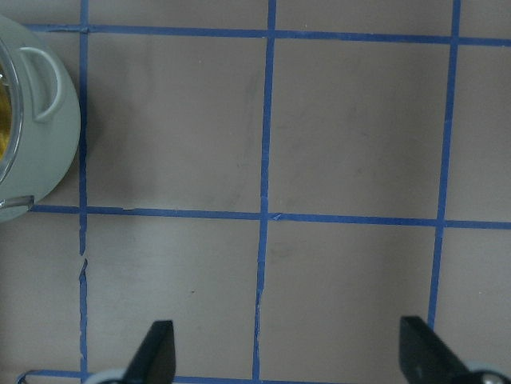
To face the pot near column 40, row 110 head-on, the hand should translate 23.0 cm left and 11.8 cm up.
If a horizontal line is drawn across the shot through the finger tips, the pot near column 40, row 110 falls above it.
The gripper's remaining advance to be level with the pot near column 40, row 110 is 21.9 cm.
